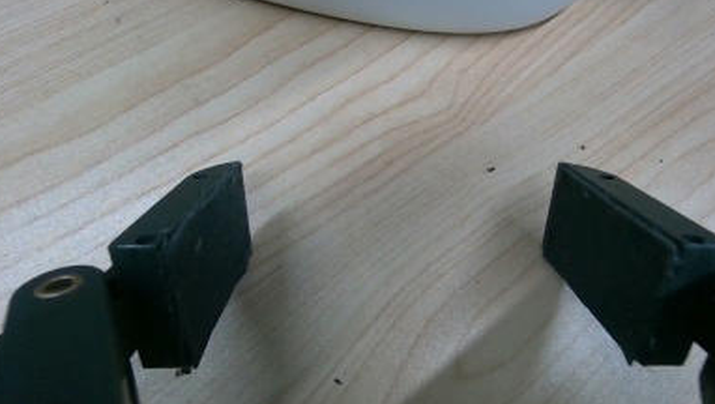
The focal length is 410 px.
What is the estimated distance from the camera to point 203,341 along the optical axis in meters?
0.073

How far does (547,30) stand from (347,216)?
0.305ft

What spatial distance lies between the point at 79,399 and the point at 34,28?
13.9cm

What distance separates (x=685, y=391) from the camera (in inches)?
3.42

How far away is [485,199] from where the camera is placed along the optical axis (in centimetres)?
10.7

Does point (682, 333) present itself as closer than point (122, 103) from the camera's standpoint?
Yes

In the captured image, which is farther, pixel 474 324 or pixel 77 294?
pixel 474 324

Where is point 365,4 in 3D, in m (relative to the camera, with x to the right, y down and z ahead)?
(0.003, -0.061, 0.125)

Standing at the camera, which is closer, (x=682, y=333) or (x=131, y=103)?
(x=682, y=333)

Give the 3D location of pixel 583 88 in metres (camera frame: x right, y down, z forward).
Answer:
(0.069, -0.035, 0.122)

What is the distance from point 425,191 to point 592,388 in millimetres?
59

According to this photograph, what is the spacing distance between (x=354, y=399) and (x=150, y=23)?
0.131m

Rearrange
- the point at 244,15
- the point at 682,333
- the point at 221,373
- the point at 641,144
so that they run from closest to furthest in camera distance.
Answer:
the point at 682,333 < the point at 221,373 < the point at 641,144 < the point at 244,15

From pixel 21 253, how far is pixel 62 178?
21 mm

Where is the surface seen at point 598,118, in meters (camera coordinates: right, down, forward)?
(0.071, -0.025, 0.117)

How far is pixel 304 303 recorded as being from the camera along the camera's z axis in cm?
9.7

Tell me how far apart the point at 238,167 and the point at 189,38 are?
0.214 feet

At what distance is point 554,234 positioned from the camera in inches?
3.68

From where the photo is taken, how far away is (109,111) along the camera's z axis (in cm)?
12.1

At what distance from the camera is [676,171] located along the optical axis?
4.32 inches

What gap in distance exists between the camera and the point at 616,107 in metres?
0.119

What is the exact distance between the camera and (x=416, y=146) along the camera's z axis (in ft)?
0.374

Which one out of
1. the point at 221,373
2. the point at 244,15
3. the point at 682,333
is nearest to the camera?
the point at 682,333
